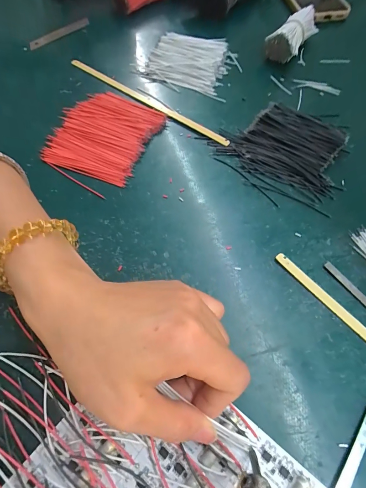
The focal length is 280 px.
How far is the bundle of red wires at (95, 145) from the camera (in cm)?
27.8
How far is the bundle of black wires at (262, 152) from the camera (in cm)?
26.5
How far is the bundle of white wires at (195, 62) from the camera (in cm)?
32.4
